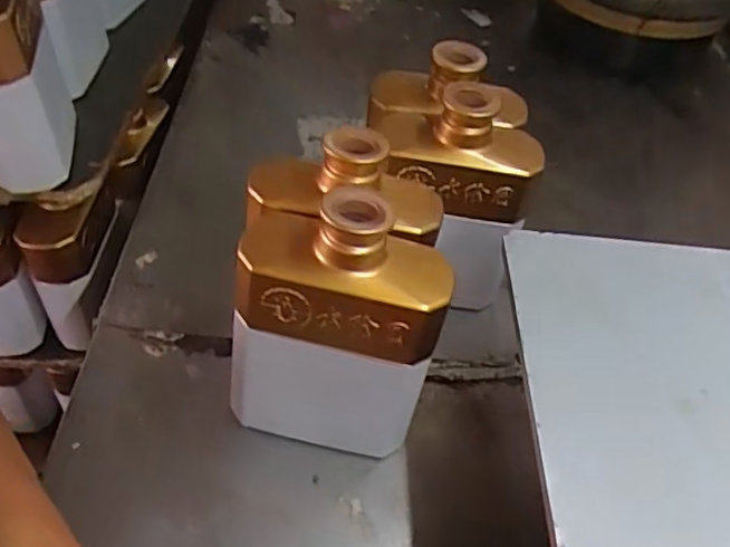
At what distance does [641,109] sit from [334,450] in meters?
0.630

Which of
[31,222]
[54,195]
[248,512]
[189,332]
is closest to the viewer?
[248,512]

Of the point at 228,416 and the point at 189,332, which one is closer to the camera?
the point at 228,416

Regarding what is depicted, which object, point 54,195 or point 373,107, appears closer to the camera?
point 373,107

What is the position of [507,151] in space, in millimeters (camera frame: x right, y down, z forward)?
(95, -82, 455)

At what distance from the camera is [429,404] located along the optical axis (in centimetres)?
45.9

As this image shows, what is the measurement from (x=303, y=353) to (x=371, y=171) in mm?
107

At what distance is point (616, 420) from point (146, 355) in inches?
12.36

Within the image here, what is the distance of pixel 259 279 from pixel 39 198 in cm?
28.7

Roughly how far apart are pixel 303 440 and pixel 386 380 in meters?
0.083

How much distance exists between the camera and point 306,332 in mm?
363

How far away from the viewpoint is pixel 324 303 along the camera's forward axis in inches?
13.54

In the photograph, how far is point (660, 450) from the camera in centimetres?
43.5

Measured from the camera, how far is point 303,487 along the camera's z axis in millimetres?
405

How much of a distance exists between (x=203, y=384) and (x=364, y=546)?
149 millimetres

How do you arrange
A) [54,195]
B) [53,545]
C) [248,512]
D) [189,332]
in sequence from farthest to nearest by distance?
[54,195], [189,332], [248,512], [53,545]

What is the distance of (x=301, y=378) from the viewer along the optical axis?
38.3cm

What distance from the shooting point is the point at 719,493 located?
42.5 centimetres

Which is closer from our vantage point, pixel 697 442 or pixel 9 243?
pixel 697 442

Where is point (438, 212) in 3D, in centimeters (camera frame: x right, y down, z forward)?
(4.3, -3.6, 39.9)

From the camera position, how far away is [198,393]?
44.7cm

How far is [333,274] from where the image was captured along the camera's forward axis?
34.0cm

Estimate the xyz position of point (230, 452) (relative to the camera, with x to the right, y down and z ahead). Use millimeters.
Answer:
(-82, 109, 415)
